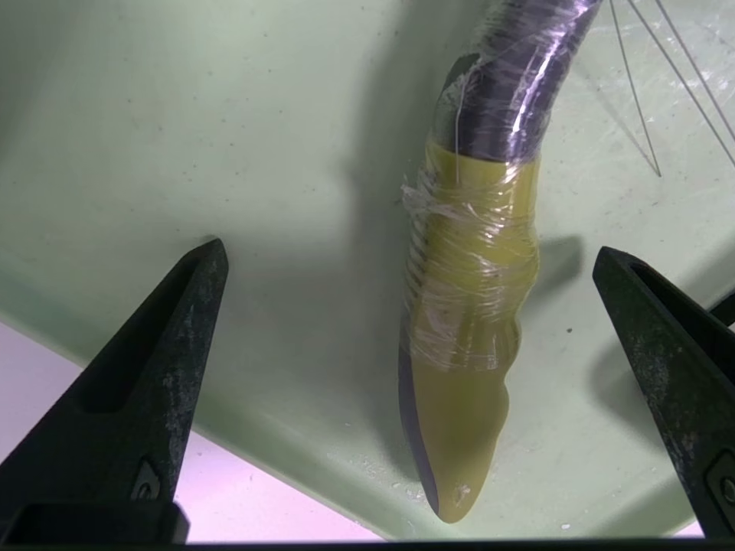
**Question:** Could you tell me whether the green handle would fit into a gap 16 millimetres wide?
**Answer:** No.

